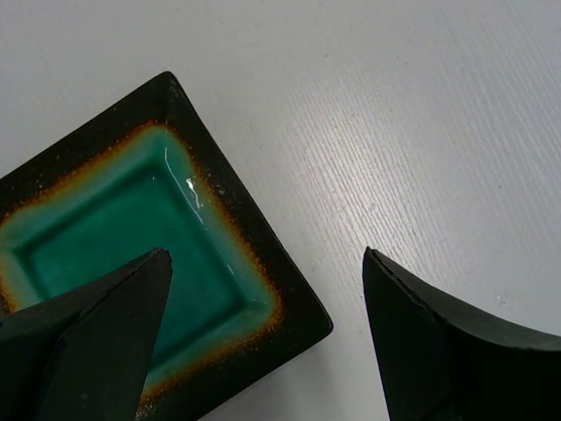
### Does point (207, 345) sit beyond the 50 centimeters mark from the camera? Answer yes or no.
No

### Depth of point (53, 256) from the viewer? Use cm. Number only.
27.6

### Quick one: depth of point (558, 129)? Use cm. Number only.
26.5

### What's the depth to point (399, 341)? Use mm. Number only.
104

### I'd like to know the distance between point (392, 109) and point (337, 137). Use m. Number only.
0.043

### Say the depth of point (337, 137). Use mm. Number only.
274

